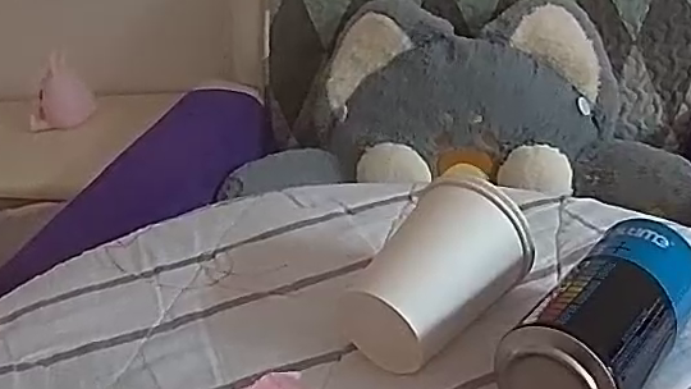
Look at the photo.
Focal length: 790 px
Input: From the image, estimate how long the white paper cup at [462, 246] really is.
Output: ~11.1 centimetres
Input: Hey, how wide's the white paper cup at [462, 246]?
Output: ~6.0 centimetres
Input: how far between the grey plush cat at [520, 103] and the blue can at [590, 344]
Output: ~70.0 centimetres
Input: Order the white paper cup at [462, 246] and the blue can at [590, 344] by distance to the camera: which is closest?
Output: the blue can
